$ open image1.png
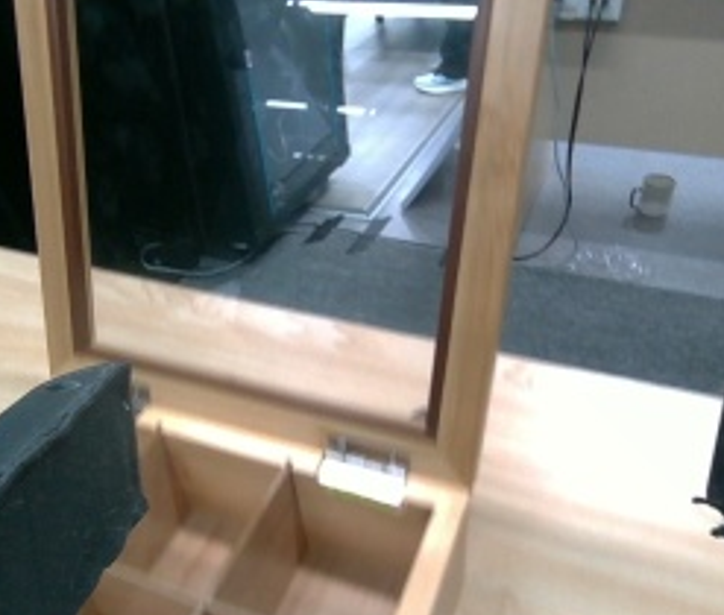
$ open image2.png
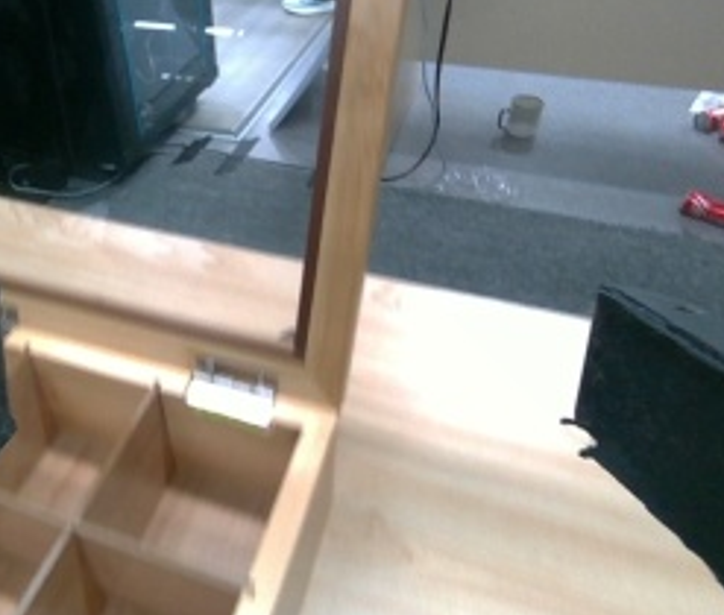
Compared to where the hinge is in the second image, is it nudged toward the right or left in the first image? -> Right
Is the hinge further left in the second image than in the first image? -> Yes
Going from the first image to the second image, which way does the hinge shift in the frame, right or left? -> Left
